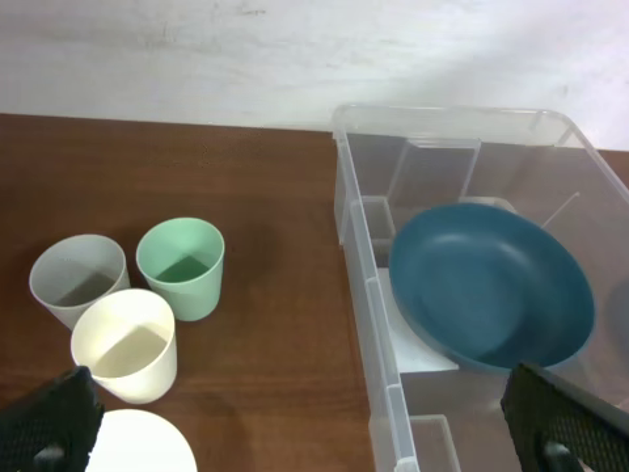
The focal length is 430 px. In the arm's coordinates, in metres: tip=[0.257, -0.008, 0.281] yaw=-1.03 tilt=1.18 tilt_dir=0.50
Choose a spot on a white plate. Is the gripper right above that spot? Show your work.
White plate: pixel (140, 443)
Where the gripper would land: below the image
Gap right in the image ≈ -0.104 m
Gap up in the image ≈ 0.058 m
Image right, in the arm's axes = (cos(yaw), sin(yaw)) = (cos(-1.03), sin(-1.03)) = (0.515, -0.857)
Image up, in the arm's axes = (-sin(yaw), cos(yaw)) = (0.857, 0.515)
Move = gap right · image right + gap up · image up = -0.104 · (0.515, -0.857) + 0.058 · (0.857, 0.515) = (-0.004, 0.119) m
New position = tip + move = (0.257, -0.008) + (-0.004, 0.119) = (0.253, 0.111) m
Distance to move = √((-0.004)² + 0.119²) = 0.119 m
Lined up (within 0.02 m)? 0.119 ≥ 0.02, so no
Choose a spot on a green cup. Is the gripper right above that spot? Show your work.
Green cup: pixel (181, 247)
Where the gripper would land: below the image
Gap right in the image ≈ -0.103 m
Gap up in the image ≈ 0.234 m
Image right, in the arm's axes = (cos(yaw), sin(yaw)) = (cos(-1.03), sin(-1.03)) = (0.515, -0.857)
Image up, in the arm's axes = (-sin(yaw), cos(yaw)) = (0.857, 0.515)
Move = gap right · image right + gap up · image up = -0.103 · (0.515, -0.857) + 0.234 · (0.857, 0.515) = (0.147, 0.209) m
New position = tip + move = (0.257, -0.008) + (0.147, 0.209) = (0.404, 0.201) m
Distance to move = √(0.147² + 0.209²) = 0.256 m
Lined up (within 0.02 m)? 0.256 ≥ 0.02, so no
